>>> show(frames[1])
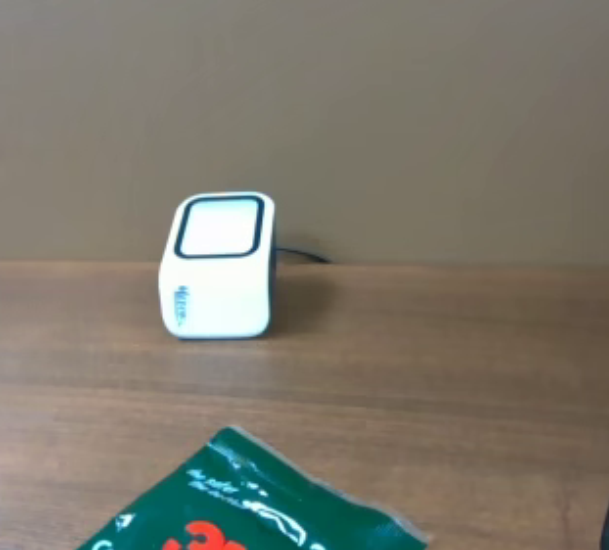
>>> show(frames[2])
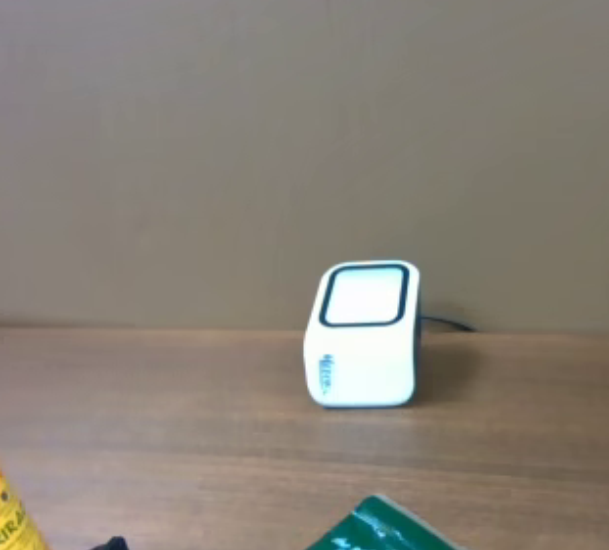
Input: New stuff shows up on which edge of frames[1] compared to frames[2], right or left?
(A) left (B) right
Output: (B) right
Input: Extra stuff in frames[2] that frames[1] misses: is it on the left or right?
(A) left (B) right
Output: (A) left
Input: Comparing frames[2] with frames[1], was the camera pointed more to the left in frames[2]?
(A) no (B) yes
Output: (B) yes
